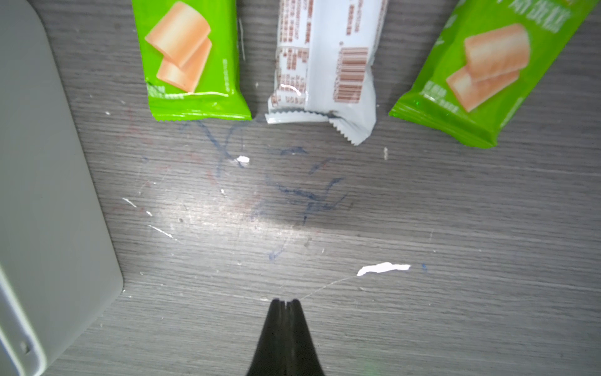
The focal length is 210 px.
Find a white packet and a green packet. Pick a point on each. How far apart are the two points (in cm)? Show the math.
White packet: at (328, 32), depth ≈ 8.8 cm
Green packet: at (501, 41), depth ≈ 8.7 cm
Gap across the image ≈ 7.2 cm
Depth gap = 8.8 - 8.7 = 0.1 cm
Total distance = sqrt(gap across the image^2 + depth gap^2) = sqrt(7.2^2 + 0.1^2) = 7.2 cm
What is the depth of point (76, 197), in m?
0.120
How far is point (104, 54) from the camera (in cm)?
11.0
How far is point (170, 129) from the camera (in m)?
0.120
